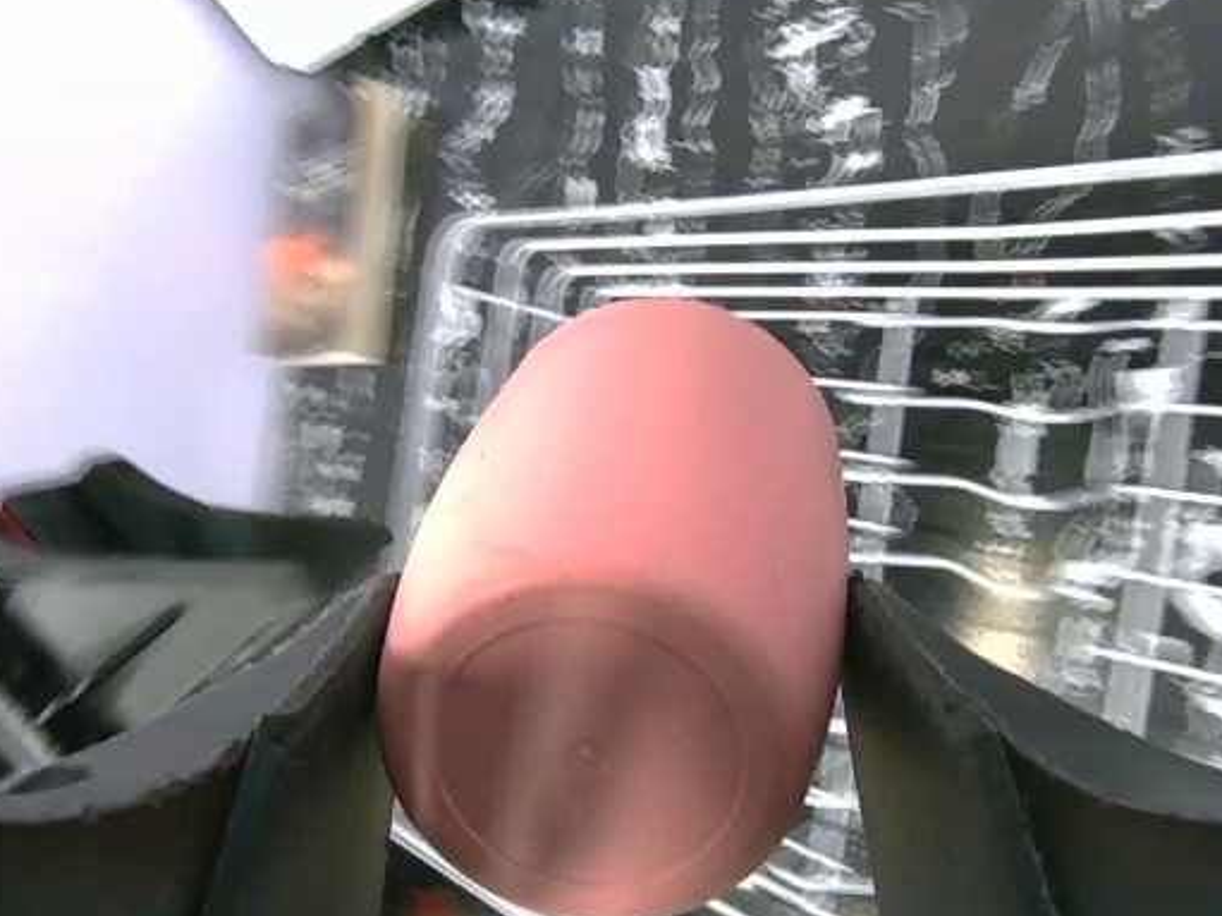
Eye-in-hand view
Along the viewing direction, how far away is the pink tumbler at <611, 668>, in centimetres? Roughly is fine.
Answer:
11 centimetres
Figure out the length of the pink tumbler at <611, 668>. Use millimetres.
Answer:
97 millimetres
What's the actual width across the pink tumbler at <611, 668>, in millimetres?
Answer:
55 millimetres
